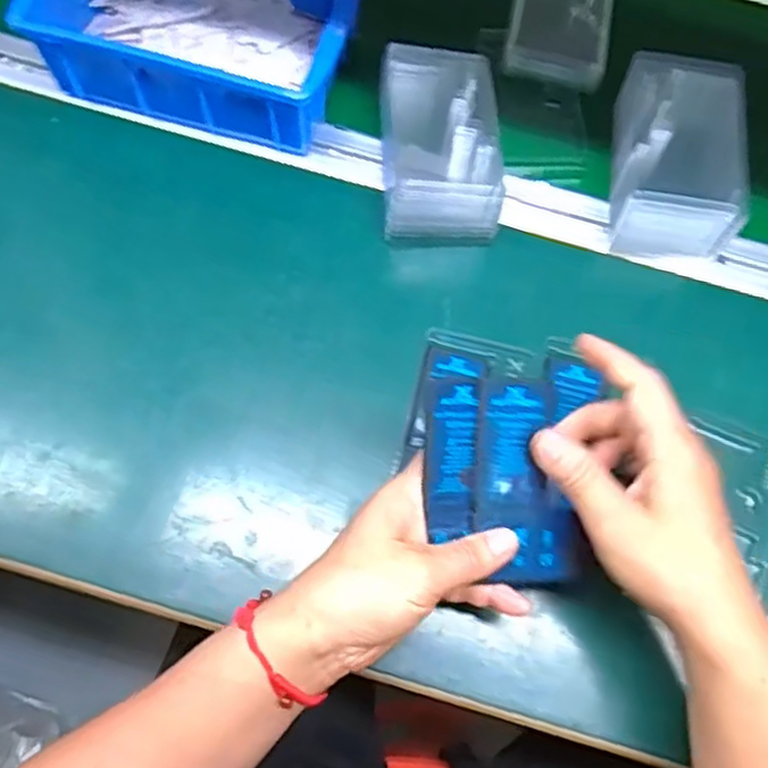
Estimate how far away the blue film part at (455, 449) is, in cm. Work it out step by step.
Edge pixels: (454, 376), (444, 542)
Actual size ~ 8.2 cm
Size in pixels = sqrt((454 - 444)**2 + (542 - 376)**2) = 166 px
Focal length ~ 730 px
Distance from the camera = focal length * actual size / size in pixels = 730 * 8.2 / 166 = 36.1 cm
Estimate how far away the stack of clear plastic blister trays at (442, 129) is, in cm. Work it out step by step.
Edge pixels: (436, 48), (442, 241)
Actual size ~ 13.0 cm
Size in pixels = sqrt((442 - 436)**2 + (241 - 48)**2) = 193 px
Distance from the camera = focal length * actual size / size in pixels = 730 * 13.0 / 193 = 49.2 cm
